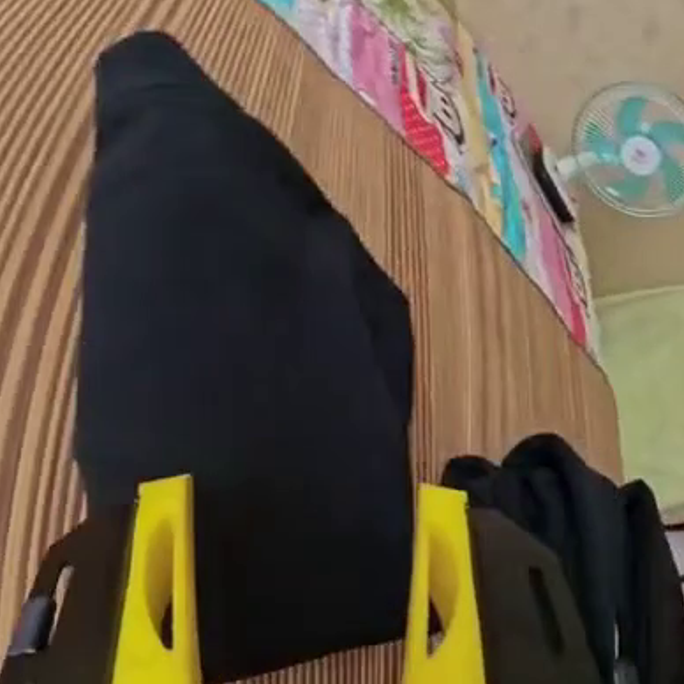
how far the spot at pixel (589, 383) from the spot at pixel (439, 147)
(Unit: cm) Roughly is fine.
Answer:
61 centimeters
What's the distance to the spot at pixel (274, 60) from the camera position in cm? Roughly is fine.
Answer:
49 centimeters
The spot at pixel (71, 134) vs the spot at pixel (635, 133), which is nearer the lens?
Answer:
The spot at pixel (71, 134)
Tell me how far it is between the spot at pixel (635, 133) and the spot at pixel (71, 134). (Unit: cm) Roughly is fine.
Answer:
131 centimeters
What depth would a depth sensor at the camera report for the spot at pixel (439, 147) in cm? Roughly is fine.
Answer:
77 centimeters
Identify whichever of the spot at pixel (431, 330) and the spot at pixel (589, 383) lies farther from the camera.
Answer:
The spot at pixel (589, 383)
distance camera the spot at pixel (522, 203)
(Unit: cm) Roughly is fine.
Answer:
106 centimeters
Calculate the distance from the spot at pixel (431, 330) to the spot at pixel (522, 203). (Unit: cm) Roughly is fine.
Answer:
68 centimeters
